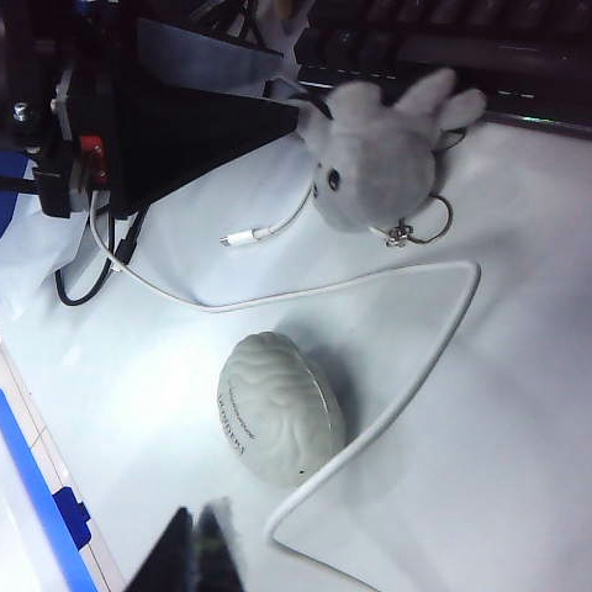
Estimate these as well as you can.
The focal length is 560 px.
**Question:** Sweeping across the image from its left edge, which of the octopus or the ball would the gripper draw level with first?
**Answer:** The ball

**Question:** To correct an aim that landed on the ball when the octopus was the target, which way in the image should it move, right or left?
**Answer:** Right

